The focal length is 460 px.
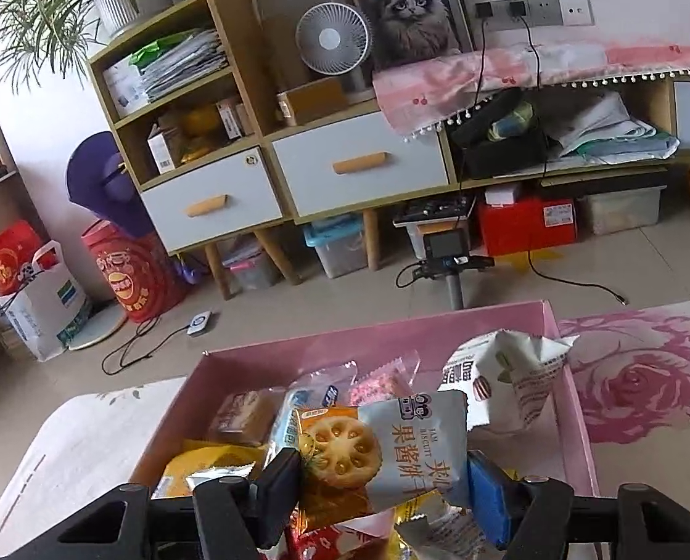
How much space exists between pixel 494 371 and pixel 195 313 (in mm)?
1198

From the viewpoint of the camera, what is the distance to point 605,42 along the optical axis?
0.82 meters

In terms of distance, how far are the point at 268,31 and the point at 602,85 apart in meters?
0.79

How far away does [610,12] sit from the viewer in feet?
3.00

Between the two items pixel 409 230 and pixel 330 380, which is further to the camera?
pixel 409 230

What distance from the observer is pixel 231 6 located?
922 mm

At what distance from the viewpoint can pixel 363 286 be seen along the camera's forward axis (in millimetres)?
1119

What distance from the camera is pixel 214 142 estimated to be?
1164 millimetres

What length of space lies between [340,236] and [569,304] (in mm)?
576

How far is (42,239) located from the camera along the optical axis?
1.44 metres

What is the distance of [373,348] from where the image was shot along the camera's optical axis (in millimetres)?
303

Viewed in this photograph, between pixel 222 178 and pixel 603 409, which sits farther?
pixel 222 178

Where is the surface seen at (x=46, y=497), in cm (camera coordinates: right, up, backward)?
(-27.8, -18.1, -31.6)

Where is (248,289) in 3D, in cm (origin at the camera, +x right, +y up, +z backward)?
(-27.4, -2.2, -128.9)

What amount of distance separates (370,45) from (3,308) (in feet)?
4.90

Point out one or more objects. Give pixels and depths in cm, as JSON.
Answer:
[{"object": "jam biscuit packet", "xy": [383, 451], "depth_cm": 12.6}]

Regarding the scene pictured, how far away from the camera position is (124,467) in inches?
12.67

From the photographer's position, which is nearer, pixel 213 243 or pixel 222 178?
pixel 222 178
